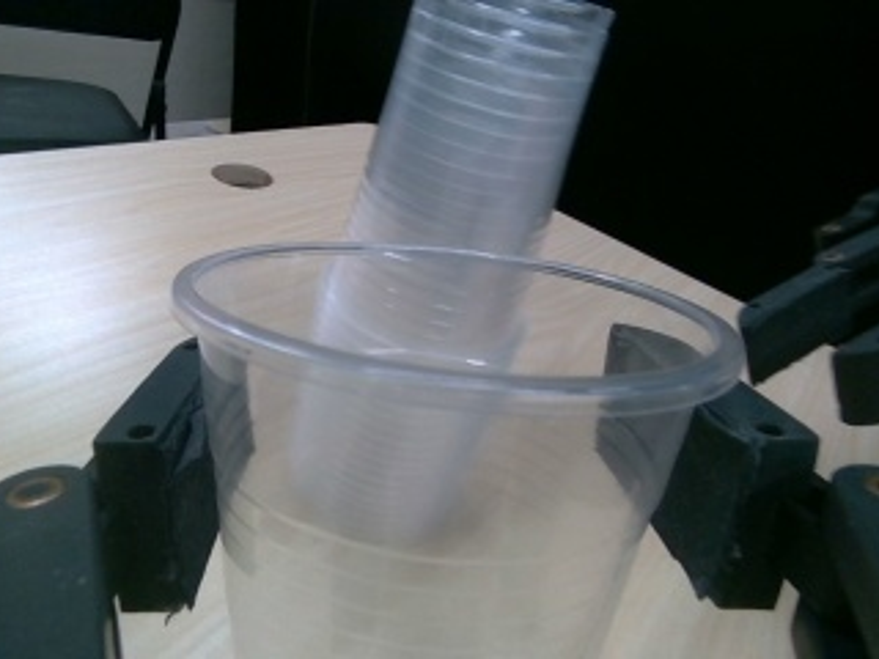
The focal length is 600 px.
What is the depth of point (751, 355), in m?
0.175
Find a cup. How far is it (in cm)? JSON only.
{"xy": [429, 539], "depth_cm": 6.3}
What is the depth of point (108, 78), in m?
1.422
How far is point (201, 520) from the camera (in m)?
0.079
